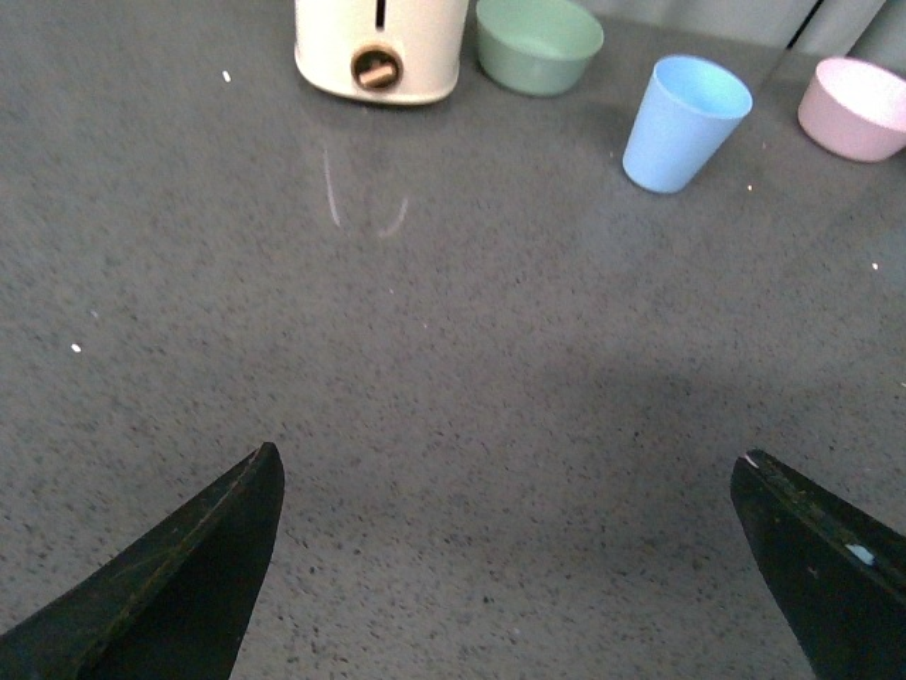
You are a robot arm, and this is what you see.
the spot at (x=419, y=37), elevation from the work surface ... 71 mm
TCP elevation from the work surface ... 183 mm
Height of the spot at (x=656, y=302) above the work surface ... 0 mm
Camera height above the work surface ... 276 mm
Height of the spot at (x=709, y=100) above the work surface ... 61 mm
